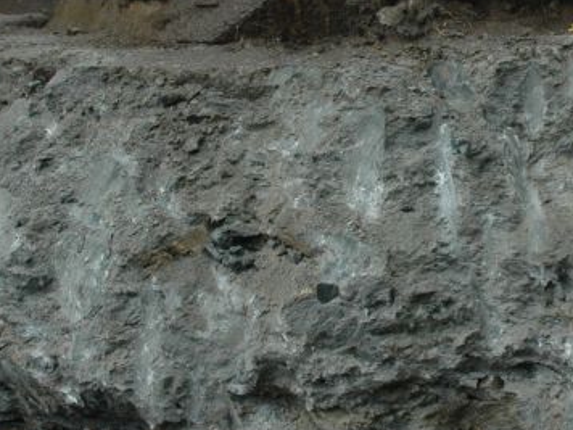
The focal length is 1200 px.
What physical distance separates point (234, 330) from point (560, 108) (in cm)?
124

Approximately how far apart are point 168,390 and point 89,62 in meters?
1.29

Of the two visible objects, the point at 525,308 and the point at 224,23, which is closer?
the point at 525,308

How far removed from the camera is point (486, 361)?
3.63m

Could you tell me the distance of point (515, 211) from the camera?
12.1 feet

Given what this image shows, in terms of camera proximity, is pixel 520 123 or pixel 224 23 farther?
pixel 224 23

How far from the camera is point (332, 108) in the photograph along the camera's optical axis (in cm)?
394

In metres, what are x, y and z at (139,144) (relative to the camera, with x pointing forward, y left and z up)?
(4.12, 0.49, 0.24)

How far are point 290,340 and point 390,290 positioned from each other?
34 cm

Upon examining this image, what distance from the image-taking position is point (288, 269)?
3.81 meters

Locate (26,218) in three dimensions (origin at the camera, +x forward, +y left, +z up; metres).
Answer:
(4.29, 0.89, -0.01)

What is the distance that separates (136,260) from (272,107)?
67cm

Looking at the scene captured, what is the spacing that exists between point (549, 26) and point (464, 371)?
1494mm

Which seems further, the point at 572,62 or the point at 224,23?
the point at 224,23

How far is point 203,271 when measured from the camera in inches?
155

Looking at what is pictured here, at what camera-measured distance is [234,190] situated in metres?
3.96

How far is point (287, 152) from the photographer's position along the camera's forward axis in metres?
3.96

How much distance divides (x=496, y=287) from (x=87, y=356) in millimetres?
1346

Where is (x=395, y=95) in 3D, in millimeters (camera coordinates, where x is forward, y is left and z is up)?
(3880, -354, 388)

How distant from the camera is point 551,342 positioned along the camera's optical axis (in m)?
3.55

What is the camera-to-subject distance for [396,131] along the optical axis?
383cm
